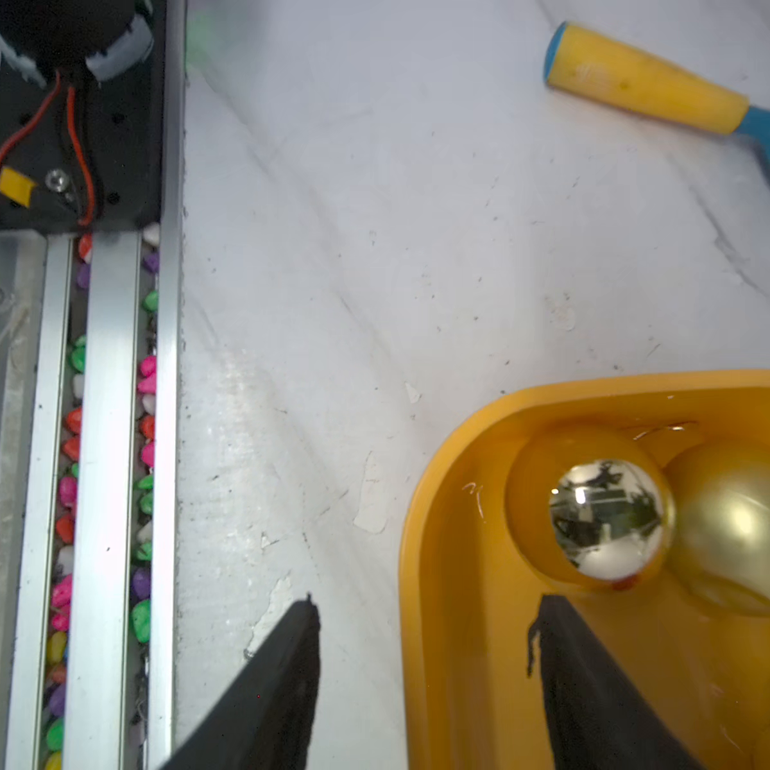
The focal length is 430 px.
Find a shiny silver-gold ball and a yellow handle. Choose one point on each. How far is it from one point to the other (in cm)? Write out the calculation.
Shiny silver-gold ball: at (754, 549), depth ≈ 14.2 cm
Yellow handle: at (592, 65), depth ≈ 21.6 cm
Gap across the image ≈ 20.0 cm
Depth gap = 21.6 − 14.2 = 7.4 cm
Total distance = √(gap across the image² + depth gap²) = √(20.0² + 7.4²) = 21.3 cm
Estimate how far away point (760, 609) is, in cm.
14.7
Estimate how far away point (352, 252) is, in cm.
20.6
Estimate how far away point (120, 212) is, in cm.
19.4
